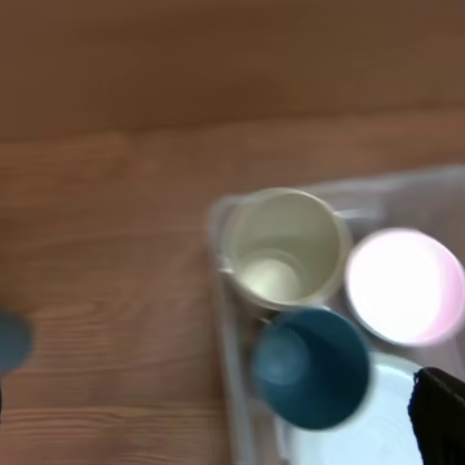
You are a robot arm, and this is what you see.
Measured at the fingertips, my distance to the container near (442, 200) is 0.411 m.
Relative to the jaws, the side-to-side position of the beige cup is 0.077 m to the right.
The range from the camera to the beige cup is 0.420 m.
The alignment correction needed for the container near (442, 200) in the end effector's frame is 0.236 m to the right and 0.084 m down.
